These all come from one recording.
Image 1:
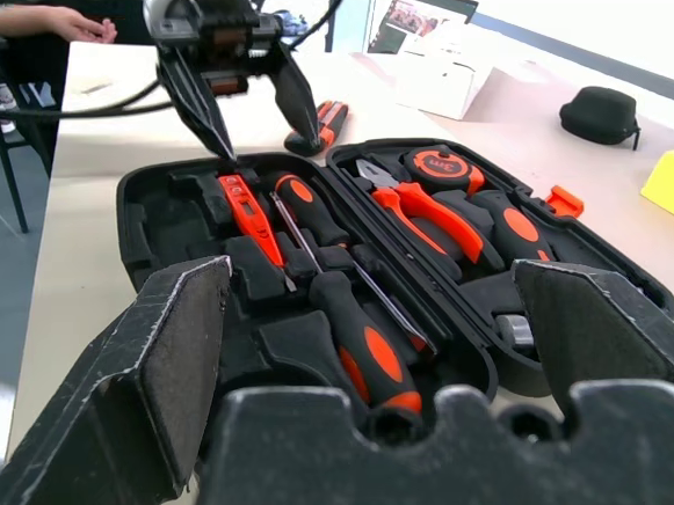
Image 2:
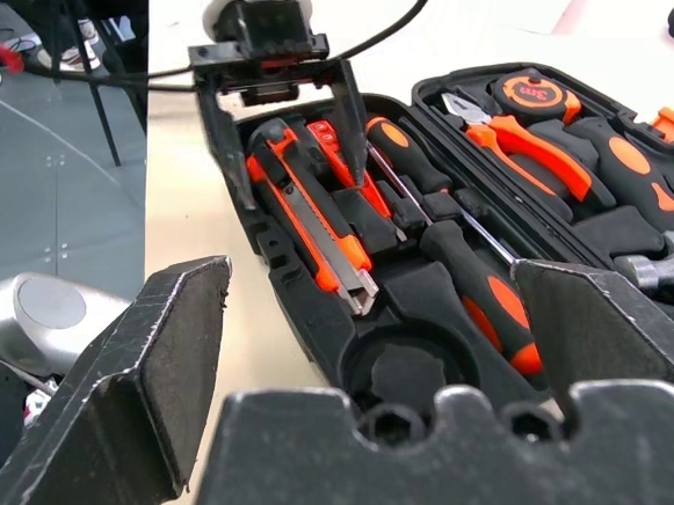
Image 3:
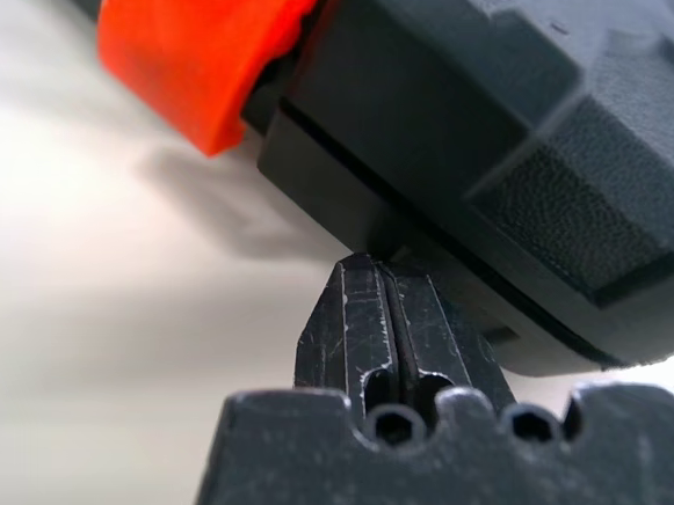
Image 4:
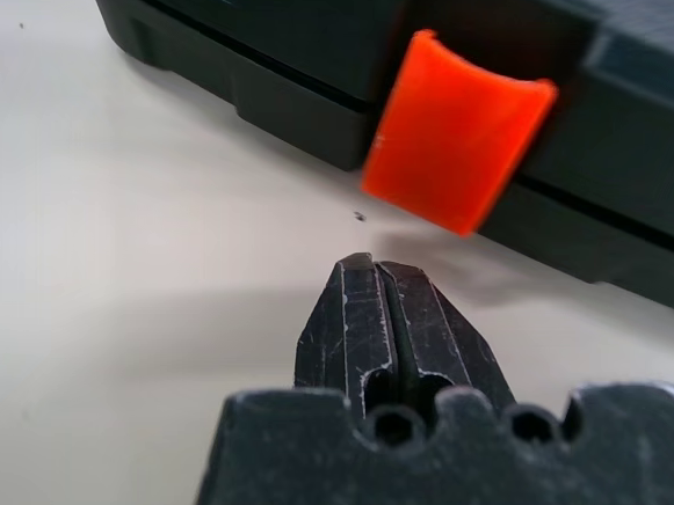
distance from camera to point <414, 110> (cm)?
around 9.7 cm
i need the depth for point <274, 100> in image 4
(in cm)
around 12.7 cm
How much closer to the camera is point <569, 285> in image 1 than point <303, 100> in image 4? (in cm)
4.1 cm
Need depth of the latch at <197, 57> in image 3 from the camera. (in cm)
around 8.4 cm
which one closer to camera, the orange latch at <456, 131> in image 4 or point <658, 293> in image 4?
the orange latch at <456, 131> in image 4
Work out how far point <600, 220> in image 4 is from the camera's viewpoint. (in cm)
around 10.7 cm
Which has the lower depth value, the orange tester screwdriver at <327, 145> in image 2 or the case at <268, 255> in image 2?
the case
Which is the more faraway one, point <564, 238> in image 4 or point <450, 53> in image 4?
point <564, 238> in image 4
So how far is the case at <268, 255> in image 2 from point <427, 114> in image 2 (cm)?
around 16.7 cm
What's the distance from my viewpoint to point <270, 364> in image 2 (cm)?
around 22.4 cm
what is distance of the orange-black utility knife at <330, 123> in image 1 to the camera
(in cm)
around 48.1 cm
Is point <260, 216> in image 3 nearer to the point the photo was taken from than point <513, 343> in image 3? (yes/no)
no
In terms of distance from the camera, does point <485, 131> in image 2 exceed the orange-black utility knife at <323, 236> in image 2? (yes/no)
yes
